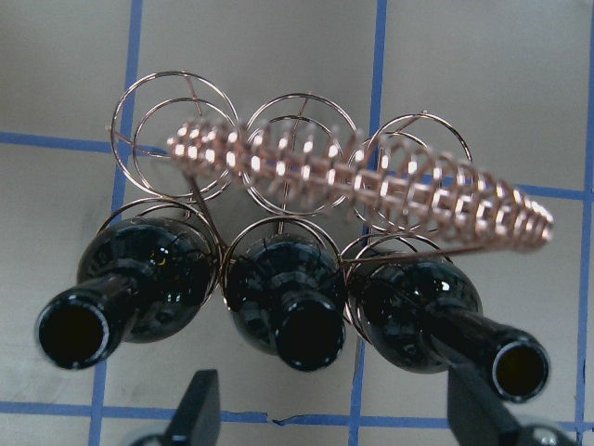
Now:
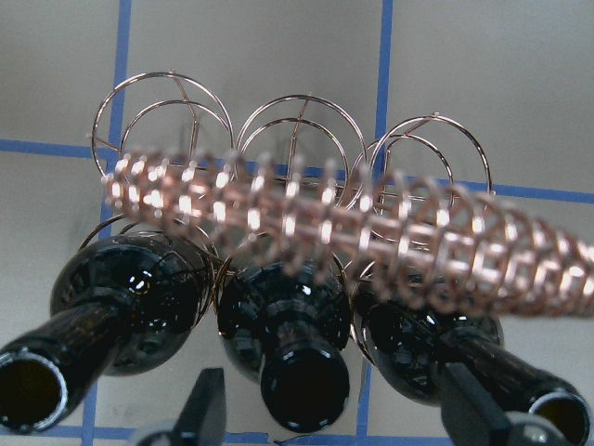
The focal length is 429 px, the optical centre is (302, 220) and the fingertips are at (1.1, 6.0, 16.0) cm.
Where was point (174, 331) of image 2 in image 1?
[187, 303]
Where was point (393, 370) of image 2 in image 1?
[385, 341]
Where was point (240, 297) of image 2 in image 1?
[247, 274]
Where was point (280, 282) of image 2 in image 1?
[283, 259]
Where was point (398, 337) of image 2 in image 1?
[388, 310]
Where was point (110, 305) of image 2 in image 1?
[131, 276]
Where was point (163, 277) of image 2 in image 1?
[178, 254]
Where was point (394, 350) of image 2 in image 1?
[385, 323]
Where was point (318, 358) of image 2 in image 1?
[319, 308]
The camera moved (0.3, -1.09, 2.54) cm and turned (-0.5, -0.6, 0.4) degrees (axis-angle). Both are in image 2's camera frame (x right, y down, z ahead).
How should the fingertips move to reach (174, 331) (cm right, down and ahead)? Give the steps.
In image 1: (187, 303)
Lens distortion: small
Corrected for the turn = (187, 303) rotated by (0.5, 0.6, -0.4) degrees = (193, 300)
Parallax in y = 300 - 331 = -31 px
Pixels from centre = 300 - 220 = 80 px
Depth = (focal length * move down - pixels from centre * move ahead) / parallax = (429 * (-1.09) - 80 * 2.54) / (-31) = (-467.61 - 203.2) / (-31) = -670.81 / (-31) = 21.6 cm
Right of the camera = (x - centre x) * depth / focal length = (174 - 302) * 21.6 / 429 = -6.4 cm
Down from the camera = (y - centre y) * depth / focal length = (331 - 220) * 21.6 / 429 = 5.6 cm
From the fingertips = (right, down, depth) - fingertips = (-6.4, 5.6, 21.6) - (1.1, 6.0, 16.0) = (-7.5, -0.4, 5.6) cm
Between the fingers? no
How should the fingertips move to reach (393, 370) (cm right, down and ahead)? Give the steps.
In image 1: (385, 341)
Lens distortion: small
Corrected for the turn = (385, 341) rotated by (0.5, 0.6, -0.4) degrees = (390, 337)
Parallax in y = 337 - 370 = -33 px
Pixels from centre = 337 - 220 = 117 px
Depth = (focal length * move down - pixels from centre * move ahead) / parallax = (429 * (-1.09) - 117 * 2.54) / (-33) = (-467.61 - 297.18) / (-33) = -764.79 / (-33) = 23.2 cm
Right of the camera = (x - centre x) * depth / focal length = (393 - 302) * 23.2 / 429 = 4.9 cm
Down from the camera = (y - centre y) * depth / focal length = (370 - 220) * 23.2 / 429 = 8.1 cm
From the fingertips = (right, down, depth) - fingertips = (4.9, 8.1, 23.2) - (1.1, 6.0, 16.0) = (3.8, 2.1, 7.2) cm
Between the fingers? no
